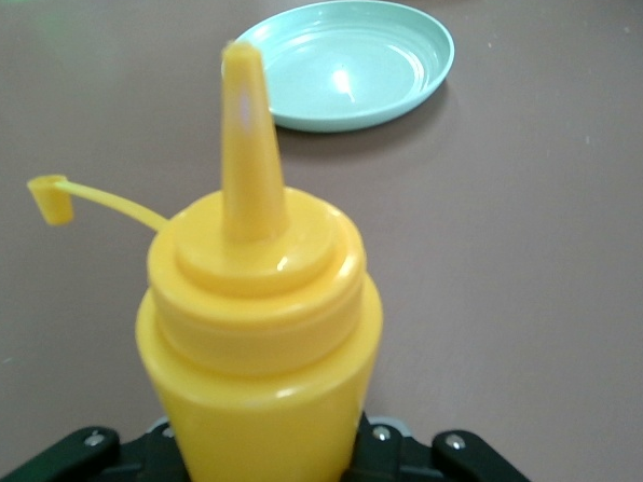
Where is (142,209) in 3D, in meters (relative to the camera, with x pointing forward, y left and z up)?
(0.296, 0.128, 0.022)

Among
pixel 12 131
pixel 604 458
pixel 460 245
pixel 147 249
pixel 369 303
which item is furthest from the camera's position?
pixel 12 131

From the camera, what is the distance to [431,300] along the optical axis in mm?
232

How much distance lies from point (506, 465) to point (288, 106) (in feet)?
1.007

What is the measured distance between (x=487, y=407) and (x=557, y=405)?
3.2 cm

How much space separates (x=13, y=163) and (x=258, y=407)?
379 mm

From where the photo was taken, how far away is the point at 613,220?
0.255 metres

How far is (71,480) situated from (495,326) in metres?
0.195

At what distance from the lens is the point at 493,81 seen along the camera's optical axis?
35.5 cm

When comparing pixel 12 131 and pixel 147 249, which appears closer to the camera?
pixel 147 249

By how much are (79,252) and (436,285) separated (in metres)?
0.232

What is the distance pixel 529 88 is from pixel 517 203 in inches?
5.22

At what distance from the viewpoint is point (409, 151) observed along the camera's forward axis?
12.19 inches

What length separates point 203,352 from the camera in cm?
7.7

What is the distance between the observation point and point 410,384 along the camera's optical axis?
20.4cm

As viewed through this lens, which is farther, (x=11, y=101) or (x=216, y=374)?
(x=11, y=101)

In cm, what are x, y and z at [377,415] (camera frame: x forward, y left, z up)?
(19.6, -2.6, -8.3)

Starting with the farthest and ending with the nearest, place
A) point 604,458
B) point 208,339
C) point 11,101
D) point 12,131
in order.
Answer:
point 11,101
point 12,131
point 604,458
point 208,339

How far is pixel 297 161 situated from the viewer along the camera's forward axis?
12.38 inches

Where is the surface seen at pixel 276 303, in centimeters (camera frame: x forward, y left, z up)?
(7.4, 0.8, -1.1)

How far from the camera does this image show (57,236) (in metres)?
0.288

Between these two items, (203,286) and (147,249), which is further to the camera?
(147,249)

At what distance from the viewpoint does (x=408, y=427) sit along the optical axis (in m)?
0.191
